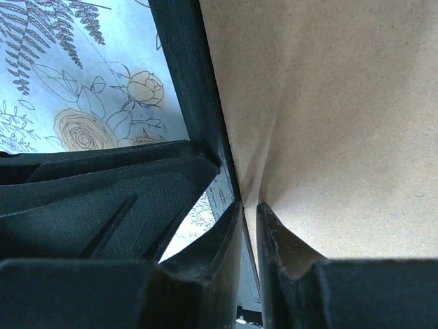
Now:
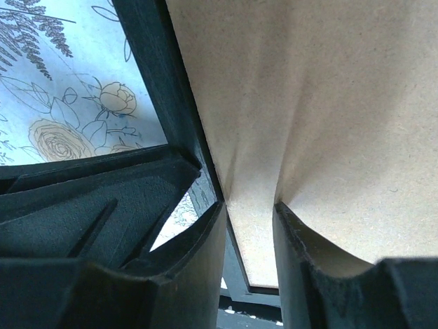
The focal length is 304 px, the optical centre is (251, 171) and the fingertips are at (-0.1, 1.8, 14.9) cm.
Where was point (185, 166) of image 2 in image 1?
[205, 163]
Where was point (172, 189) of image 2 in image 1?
[191, 186]
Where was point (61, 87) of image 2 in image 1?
[90, 75]
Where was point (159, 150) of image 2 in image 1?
[180, 145]
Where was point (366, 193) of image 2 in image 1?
[389, 198]
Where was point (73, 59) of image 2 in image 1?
[105, 47]
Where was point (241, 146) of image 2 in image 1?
[262, 143]
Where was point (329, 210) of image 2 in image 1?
[350, 215]
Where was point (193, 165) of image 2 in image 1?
[213, 163]
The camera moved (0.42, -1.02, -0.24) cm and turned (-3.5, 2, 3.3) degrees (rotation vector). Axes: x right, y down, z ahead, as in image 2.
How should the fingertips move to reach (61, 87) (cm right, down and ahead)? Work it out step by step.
Same point in image 1: (90, 75)
Lens distortion: small
With the camera's turn undone = (90, 75) rotated by (3.5, -2, -3.3) degrees = (67, 62)
Disparity in y = 62 − 87 = -25 px
Pixels from centre = 62 − 171 = -109 px
Depth = (focal length × move down − pixels from centre × move ahead) / disparity = (304 × (-1.02) − (-109) × (-0.24)) / (-25) = (-310.08 − 26.16) / (-25) = -336.24 / (-25) = 13.4 cm
Right of the camera = (x − centre x) × depth / focal length = (61 − 251) × 13.4 / 304 = -8.4 cm
Down from the camera = (y − centre y) × depth / focal length = (87 − 171) × 13.4 / 304 = -3.7 cm
Offset = (right, down, depth) − fingertips = (-8.4, -3.7, 13.4) − (-0.1, 1.8, 14.9) = (-8.3, -5.5, -1.5) cm
Between the fingers? no
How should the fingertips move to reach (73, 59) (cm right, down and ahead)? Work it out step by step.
Same point in image 1: (105, 47)
Lens distortion: small
With the camera's turn undone = (105, 47) rotated by (3.5, -2, -3.3) degrees = (80, 32)
Disparity in y = 32 − 59 = -27 px
Pixels from centre = 32 − 171 = -139 px
Depth = (focal length × move down − pixels from centre × move ahead) / disparity = (304 × (-1.02) − (-139) × (-0.24)) / (-27) = (-310.08 − 33.36) / (-27) = -343.44 / (-27) = 12.7 cm
Right of the camera = (x − centre x) × depth / focal length = (73 − 251) × 12.7 / 304 = -7.4 cm
Down from the camera = (y − centre y) × depth / focal length = (59 − 171) × 12.7 / 304 = -4.7 cm
Offset = (right, down, depth) − fingertips = (-7.4, -4.7, 12.7) − (-0.1, 1.8, 14.9) = (-7.3, -6.5, -2.2) cm
Between the fingers? no
